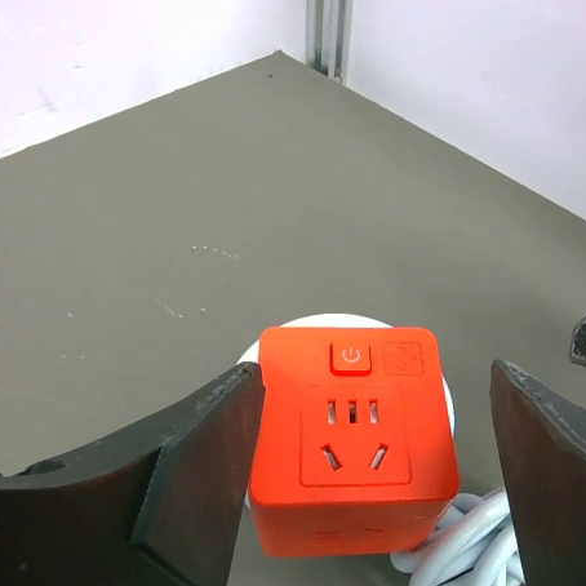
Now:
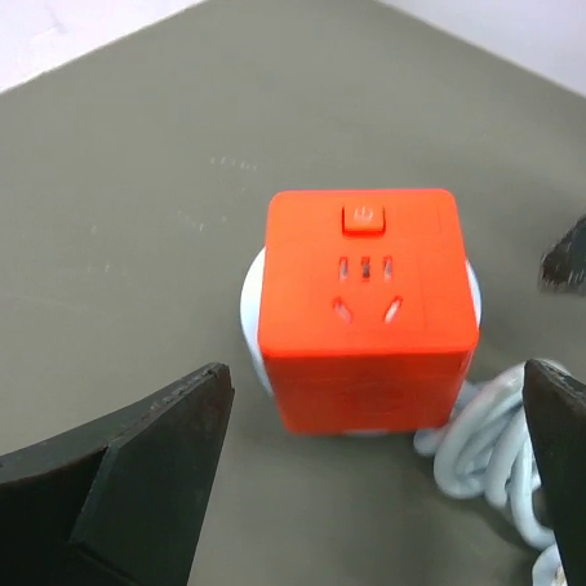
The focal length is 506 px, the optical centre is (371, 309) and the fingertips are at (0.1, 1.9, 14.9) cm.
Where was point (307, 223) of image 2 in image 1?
[297, 361]
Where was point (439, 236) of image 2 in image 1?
[422, 378]
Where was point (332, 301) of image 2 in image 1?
[321, 447]
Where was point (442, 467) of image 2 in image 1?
[415, 585]
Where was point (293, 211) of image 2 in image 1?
[283, 347]
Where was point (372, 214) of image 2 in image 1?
[359, 355]
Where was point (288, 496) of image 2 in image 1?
out of view
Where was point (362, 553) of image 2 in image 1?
out of view
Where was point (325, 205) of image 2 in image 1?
[314, 342]
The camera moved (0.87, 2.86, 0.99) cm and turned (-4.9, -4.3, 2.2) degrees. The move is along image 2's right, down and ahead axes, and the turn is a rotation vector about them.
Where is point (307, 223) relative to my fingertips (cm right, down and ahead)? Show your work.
Match in image 1: (297, 361)
Lens distortion: small
Corrected for the turn = (297, 361) rotated by (4.9, 4.3, -2.2) degrees = (337, 319)
Shift in y = 319 - 223 = 96 px
Pixels from centre = 319 - 309 = 10 px
Depth = (focal length * move down - pixels from centre * move ahead) / shift = (506 * 2.86 - 10 * 0.99) / 96 = (1447.16 - 9.9) / 96 = 1437.26 / 96 = 15.0 cm
Right of the camera = (x - centre x) * depth / focal length = (307 - 371) * 15.0 / 506 = -1.9 cm
Down from the camera = (y - centre y) * depth / focal length = (223 - 309) * 15.0 / 506 = -2.5 cm
From the fingertips = (right, down, depth) - fingertips = (-1.9, -2.5, 15.0) - (0.1, 1.9, 14.9) = (-2.0, -4.4, 0.1) cm
Would the fingertips close on that exact spot? no
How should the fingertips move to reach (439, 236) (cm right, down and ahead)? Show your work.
Match in image 1: (422, 378)
Lens distortion: small
Corrected for the turn = (422, 378) rotated by (4.9, 4.3, -2.2) degrees = (462, 332)
Shift in y = 332 - 236 = 96 px
Pixels from centre = 332 - 309 = 23 px
Depth = (focal length * move down - pixels from centre * move ahead) / shift = (506 * 2.86 - 23 * 0.99) / 96 = (1447.16 - 22.77) / 96 = 1424.39 / 96 = 14.8 cm
Right of the camera = (x - centre x) * depth / focal length = (439 - 371) * 14.8 / 506 = 2.0 cm
Down from the camera = (y - centre y) * depth / focal length = (236 - 309) * 14.8 / 506 = -2.1 cm
From the fingertips = (right, down, depth) - fingertips = (2.0, -2.1, 14.8) - (0.1, 1.9, 14.9) = (1.9, -4.0, -0.1) cm
Would the fingertips close on that exact spot? no
